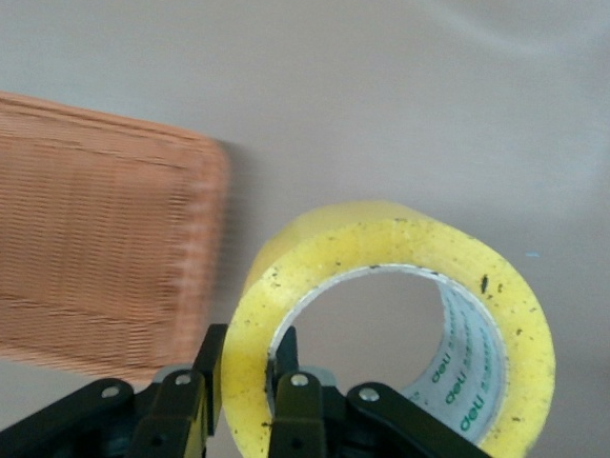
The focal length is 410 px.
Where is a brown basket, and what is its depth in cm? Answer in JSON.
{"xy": [80, 216], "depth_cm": 42.8}
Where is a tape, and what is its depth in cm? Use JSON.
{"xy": [487, 383], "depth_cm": 13.9}
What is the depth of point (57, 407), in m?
0.104
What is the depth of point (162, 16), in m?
0.415
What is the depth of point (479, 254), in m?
0.125
